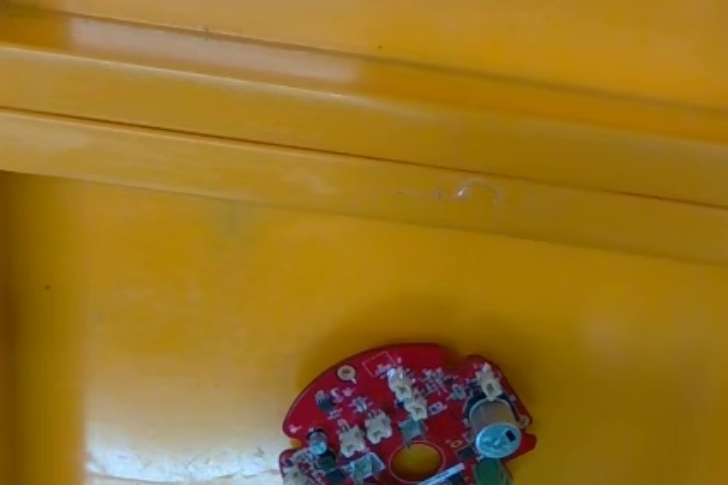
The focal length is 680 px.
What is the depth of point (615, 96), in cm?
22.0
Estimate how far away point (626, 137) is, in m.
0.161
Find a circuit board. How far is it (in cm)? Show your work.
Pixel: (346, 429)
Opposite edges: (283, 479), (517, 401)
Apparent span = sqrt((517 - 283)**2 + (479 - 401)**2) = 247 px
True span ~ 9.0 cm
Depth = focal length * true span / apparent span = 680 * 9.0 / 247 = 24.8 cm
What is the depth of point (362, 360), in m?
0.233
